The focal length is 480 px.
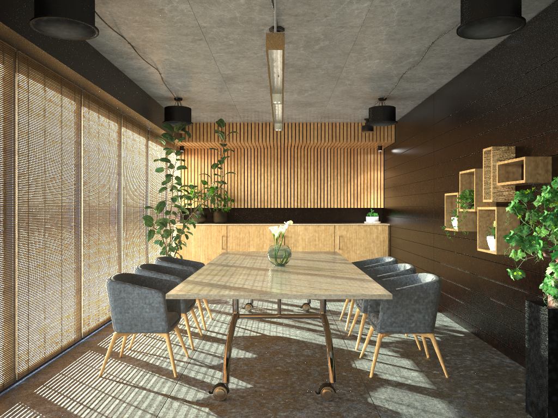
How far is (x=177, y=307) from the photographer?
5200 millimetres

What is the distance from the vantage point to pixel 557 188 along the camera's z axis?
4.30m

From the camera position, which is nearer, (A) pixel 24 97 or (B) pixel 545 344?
(B) pixel 545 344

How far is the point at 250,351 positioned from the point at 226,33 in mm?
3516

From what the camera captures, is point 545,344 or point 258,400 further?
point 258,400

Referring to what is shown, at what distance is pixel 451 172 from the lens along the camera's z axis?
6998 millimetres

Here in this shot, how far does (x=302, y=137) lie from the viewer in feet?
35.5

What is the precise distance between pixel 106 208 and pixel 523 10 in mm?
5487

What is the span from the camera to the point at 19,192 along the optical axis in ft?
14.7

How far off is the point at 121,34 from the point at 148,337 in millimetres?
3593

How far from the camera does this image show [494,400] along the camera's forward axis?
4058mm

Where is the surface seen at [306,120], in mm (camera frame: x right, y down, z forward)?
(585, -1881, 10266)

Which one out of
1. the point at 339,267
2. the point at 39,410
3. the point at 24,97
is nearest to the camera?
the point at 39,410

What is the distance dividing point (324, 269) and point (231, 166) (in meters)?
6.78

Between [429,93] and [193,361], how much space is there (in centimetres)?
556

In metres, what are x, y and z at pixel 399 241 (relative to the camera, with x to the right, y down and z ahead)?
(2.51, 0.69, 10.07)

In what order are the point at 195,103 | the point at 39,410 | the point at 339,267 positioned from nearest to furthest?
the point at 39,410 < the point at 339,267 < the point at 195,103

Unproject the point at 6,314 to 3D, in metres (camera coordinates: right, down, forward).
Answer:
(-2.40, 0.93, 4.27)

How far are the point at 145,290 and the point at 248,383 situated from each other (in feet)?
4.28

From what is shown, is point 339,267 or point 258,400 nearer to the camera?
point 258,400

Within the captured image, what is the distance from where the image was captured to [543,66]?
14.9ft

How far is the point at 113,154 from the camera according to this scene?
698 centimetres

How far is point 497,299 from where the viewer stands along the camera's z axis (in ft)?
18.0
